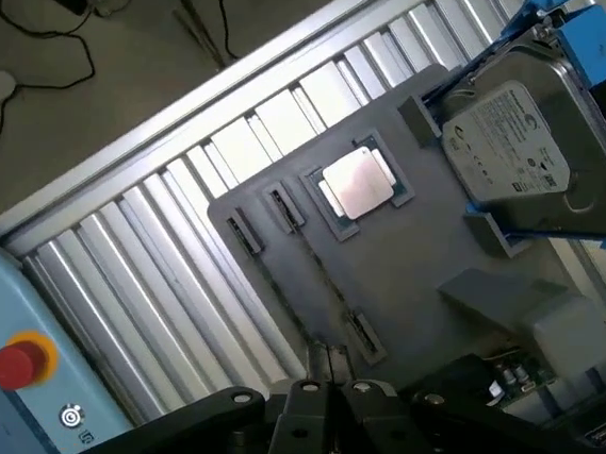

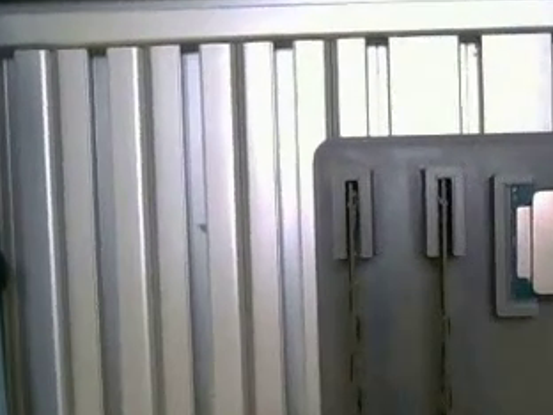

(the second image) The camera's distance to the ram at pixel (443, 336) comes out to 28.1 cm.
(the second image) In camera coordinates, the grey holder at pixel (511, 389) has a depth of 27.8 cm.
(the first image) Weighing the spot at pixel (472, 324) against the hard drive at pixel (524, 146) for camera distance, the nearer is the hard drive at pixel (524, 146).
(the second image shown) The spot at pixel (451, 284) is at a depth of 28.3 cm.
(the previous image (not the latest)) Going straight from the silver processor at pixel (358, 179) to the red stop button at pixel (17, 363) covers 25.4 cm.
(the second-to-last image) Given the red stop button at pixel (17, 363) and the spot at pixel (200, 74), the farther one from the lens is the spot at pixel (200, 74).
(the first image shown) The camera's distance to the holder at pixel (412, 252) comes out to 31.2 cm.
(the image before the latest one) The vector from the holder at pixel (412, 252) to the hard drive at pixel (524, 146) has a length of 11.9 cm.
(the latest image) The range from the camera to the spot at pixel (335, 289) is 29.2 cm.
